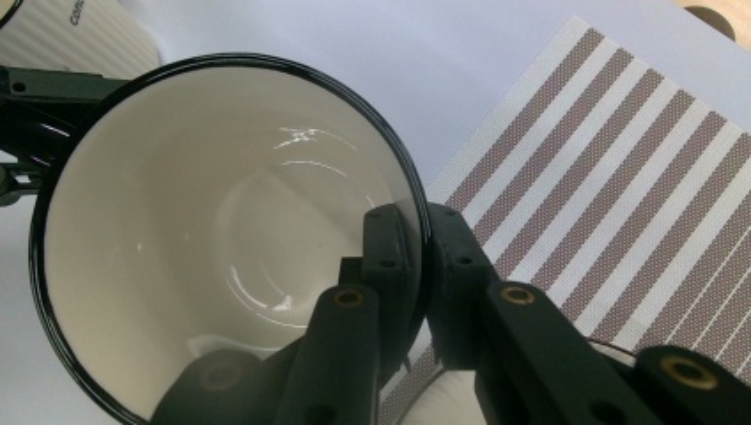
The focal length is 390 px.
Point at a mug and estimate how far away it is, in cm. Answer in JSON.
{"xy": [220, 172], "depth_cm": 13.1}
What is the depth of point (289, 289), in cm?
16.6
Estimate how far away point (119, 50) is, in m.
0.216
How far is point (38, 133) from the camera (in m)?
0.097
